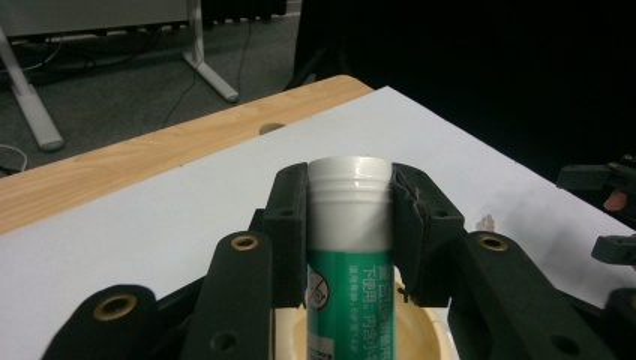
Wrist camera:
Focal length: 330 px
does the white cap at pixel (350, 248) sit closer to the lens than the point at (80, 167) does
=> yes
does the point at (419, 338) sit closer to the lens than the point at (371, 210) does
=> no
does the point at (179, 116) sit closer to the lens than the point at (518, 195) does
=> no
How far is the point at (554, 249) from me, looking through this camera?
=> 14.8 in
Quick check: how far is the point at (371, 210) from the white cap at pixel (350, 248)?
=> 0.5 in
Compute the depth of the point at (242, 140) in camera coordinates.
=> 17.6 in
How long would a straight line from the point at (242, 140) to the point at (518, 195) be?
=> 15.0 in
